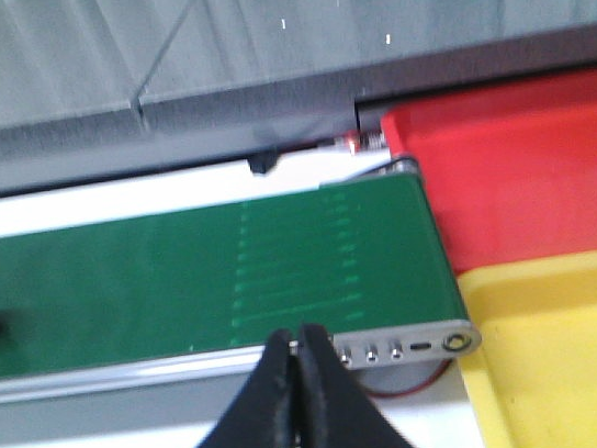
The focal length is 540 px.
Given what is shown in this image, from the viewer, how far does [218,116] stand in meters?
0.56

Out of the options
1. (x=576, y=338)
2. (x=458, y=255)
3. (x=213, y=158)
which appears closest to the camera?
(x=576, y=338)

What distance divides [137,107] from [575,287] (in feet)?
1.40

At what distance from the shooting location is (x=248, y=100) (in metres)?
0.55

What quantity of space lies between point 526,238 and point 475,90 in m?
0.20

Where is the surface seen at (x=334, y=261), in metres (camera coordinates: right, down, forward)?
(0.023, 0.025, 0.356)

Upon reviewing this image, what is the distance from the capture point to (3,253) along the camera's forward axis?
433mm

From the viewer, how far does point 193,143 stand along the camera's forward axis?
0.60m

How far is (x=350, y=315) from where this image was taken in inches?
12.52

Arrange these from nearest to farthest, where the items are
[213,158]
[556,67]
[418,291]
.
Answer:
1. [418,291]
2. [556,67]
3. [213,158]

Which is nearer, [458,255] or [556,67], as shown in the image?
[458,255]

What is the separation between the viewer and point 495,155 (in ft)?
1.74

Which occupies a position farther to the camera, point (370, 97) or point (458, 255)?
point (370, 97)

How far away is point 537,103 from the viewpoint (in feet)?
1.84

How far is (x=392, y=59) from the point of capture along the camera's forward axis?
52.4 cm

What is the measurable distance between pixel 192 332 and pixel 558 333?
0.24 metres

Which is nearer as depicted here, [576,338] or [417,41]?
[576,338]

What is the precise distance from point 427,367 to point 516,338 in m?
0.06

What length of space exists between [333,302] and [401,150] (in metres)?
0.23

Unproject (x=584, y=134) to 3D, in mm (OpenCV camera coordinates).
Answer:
(275, -86, 528)

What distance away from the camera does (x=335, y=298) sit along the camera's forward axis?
0.33m

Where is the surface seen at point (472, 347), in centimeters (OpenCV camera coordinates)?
(9.8, 6.9, 30.6)

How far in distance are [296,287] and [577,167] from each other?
11.98 inches
